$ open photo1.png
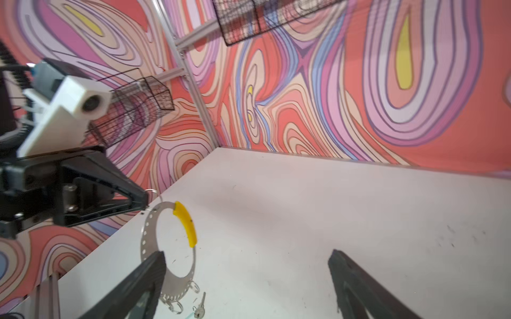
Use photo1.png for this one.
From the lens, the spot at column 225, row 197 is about 59 centimeters away.
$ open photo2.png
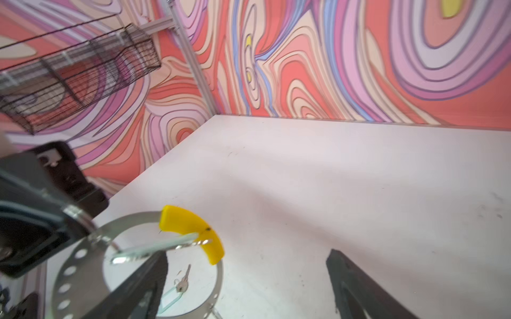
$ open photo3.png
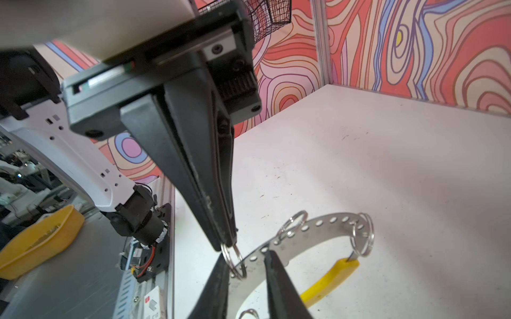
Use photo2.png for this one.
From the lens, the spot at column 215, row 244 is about 14 centimeters away.
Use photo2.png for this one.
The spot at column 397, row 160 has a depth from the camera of 34 centimeters.
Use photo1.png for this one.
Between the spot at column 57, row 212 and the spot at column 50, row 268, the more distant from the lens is the spot at column 50, row 268.
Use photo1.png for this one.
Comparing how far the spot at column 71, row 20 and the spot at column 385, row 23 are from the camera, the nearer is the spot at column 385, row 23.
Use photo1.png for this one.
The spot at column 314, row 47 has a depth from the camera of 48 centimeters.
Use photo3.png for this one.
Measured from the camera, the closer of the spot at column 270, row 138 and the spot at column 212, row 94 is the spot at column 212, row 94.
